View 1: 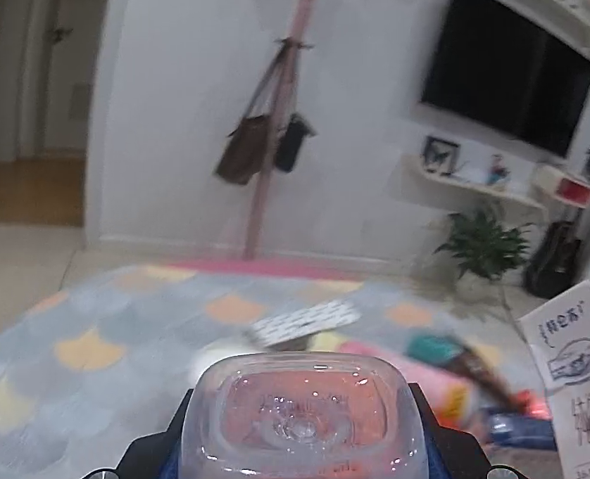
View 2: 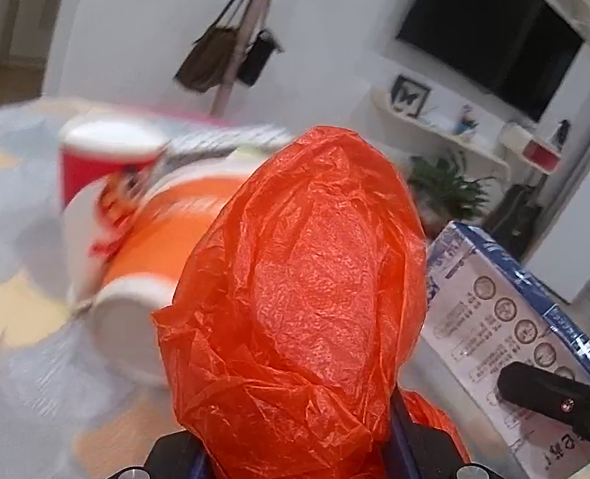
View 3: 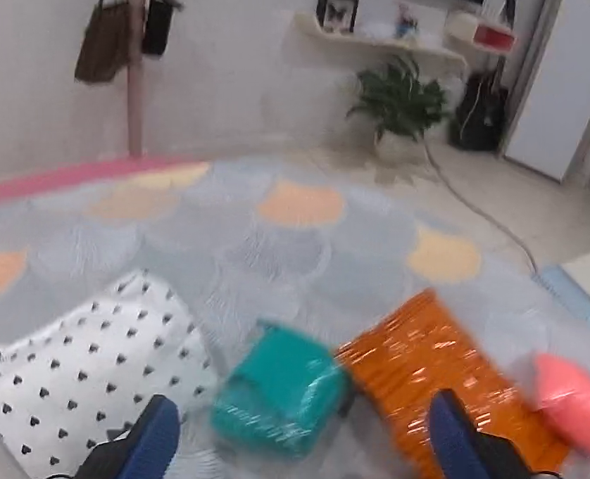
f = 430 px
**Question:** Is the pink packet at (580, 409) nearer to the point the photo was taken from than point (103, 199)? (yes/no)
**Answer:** Yes

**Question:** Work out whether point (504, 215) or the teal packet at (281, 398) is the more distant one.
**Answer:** Point (504, 215)

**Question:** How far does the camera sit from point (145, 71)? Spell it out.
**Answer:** Five feet

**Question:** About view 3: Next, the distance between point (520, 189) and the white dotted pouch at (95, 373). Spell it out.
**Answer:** Eight feet

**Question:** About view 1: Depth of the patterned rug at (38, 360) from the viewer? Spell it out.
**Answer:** One foot

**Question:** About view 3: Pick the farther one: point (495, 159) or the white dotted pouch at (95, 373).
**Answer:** Point (495, 159)

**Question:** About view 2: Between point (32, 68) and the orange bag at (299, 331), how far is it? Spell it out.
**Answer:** Eleven feet

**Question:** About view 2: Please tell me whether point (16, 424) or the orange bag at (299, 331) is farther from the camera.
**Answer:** Point (16, 424)

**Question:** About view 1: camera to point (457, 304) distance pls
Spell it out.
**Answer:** Seven feet

